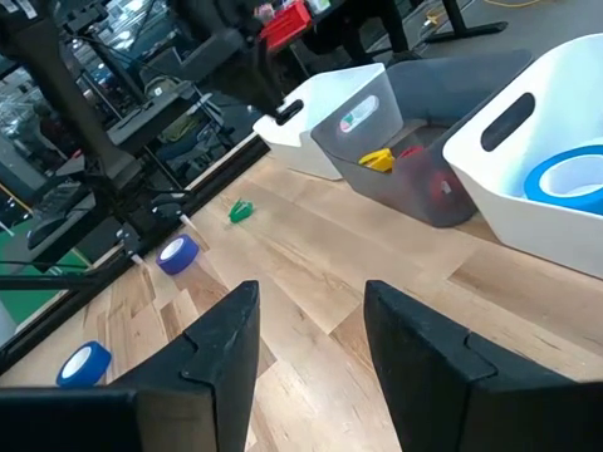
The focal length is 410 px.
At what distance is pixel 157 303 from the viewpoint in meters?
0.533

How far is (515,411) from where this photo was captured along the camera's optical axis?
0.164 feet

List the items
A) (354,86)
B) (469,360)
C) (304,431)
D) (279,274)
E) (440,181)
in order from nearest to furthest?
(469,360) < (304,431) < (440,181) < (279,274) < (354,86)

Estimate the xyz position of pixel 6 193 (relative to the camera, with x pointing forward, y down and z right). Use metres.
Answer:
(3.221, -0.270, -2.469)

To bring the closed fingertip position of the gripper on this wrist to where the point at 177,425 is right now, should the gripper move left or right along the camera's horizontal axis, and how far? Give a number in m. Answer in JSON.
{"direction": "left", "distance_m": 0.018}

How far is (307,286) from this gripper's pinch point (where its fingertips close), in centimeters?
27.9

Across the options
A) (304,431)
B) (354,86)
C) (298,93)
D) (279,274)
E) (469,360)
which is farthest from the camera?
(298,93)

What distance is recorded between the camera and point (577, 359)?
0.215m

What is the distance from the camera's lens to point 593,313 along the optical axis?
229 mm

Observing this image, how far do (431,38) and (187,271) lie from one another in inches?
140.36

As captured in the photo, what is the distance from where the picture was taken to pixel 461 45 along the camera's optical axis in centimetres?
301.4

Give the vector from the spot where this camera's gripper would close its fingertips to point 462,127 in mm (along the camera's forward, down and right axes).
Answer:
(175, -87, 107)

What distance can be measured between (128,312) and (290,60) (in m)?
3.246

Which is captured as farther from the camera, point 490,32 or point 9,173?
point 9,173

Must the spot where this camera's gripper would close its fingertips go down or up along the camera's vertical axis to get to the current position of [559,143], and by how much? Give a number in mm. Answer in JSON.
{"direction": "up", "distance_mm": 81}

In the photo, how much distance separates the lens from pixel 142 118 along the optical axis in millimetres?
1192

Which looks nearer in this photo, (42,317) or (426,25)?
(42,317)

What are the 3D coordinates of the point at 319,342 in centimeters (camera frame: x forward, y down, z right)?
(32.2, 9.2, 1.4)

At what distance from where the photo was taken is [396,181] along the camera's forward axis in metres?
0.338

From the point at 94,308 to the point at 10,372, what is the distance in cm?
17.8

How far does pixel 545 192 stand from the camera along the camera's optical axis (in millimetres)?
273

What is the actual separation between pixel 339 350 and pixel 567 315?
0.146m

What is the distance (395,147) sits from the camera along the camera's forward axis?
0.495 meters

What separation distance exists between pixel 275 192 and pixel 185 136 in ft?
10.013

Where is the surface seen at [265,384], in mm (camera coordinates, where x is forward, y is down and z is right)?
(318, 125, -28)

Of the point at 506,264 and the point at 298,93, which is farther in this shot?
the point at 298,93

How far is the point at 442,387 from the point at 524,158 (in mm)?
292
